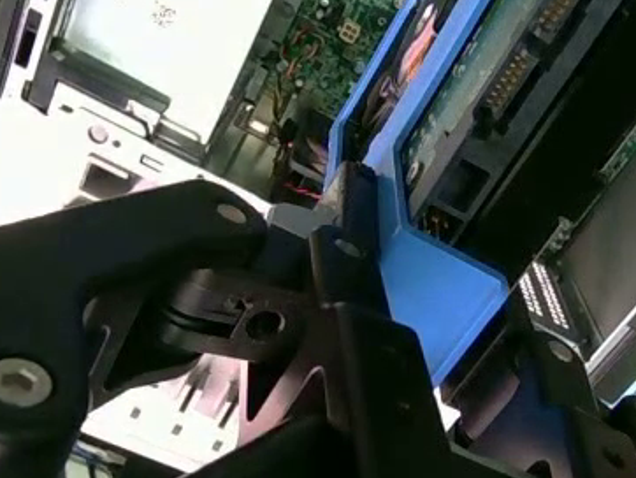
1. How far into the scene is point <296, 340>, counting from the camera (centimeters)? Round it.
11 cm
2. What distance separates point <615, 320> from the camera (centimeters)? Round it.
36 cm
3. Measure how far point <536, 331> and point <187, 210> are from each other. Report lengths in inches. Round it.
3 in
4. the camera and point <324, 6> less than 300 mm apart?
no
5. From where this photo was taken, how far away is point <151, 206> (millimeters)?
104 mm
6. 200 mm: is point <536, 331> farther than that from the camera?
no
